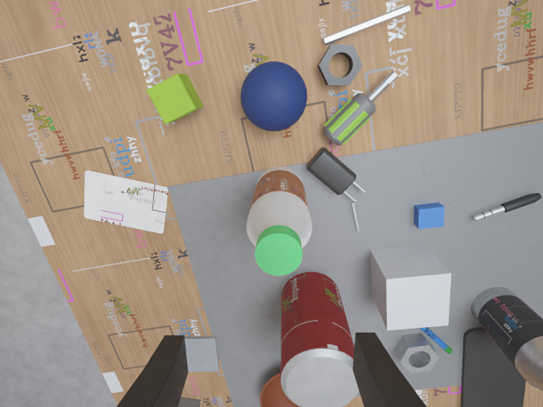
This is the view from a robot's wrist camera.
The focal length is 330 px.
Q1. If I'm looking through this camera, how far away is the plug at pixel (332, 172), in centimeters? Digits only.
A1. 31.2

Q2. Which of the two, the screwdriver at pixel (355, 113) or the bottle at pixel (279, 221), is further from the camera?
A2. screwdriver

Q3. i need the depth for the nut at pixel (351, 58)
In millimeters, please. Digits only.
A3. 282

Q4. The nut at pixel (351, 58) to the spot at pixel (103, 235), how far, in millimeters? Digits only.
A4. 309

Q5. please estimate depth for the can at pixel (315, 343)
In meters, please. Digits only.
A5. 0.263

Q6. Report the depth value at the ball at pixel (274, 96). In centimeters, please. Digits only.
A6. 25.4

